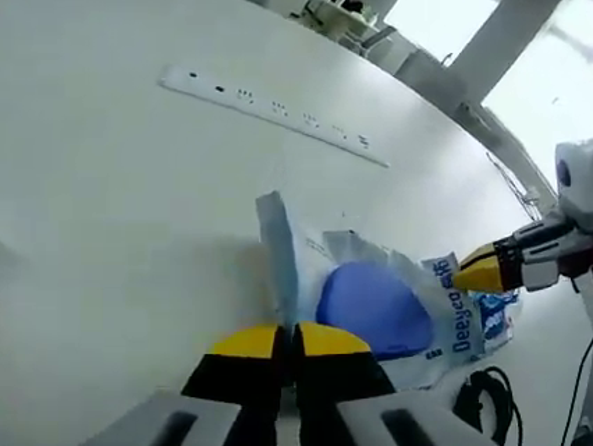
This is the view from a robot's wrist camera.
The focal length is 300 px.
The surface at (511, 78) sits 73in from the camera.
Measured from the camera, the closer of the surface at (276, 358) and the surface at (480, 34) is the surface at (276, 358).
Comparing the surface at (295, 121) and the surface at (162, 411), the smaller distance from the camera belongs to the surface at (162, 411).
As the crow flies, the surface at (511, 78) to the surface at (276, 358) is 116in.
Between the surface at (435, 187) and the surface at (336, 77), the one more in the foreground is the surface at (435, 187).
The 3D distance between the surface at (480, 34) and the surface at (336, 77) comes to 113in.
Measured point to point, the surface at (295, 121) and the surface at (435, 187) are 10in apart.
